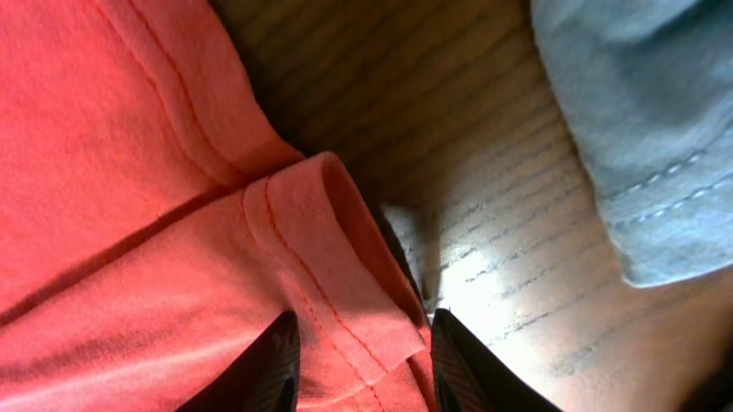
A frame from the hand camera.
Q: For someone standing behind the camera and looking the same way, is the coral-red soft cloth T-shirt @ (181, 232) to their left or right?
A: Left
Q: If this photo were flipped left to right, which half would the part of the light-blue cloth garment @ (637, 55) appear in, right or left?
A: Left
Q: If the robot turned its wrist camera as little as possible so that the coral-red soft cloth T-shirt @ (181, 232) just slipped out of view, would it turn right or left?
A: Right
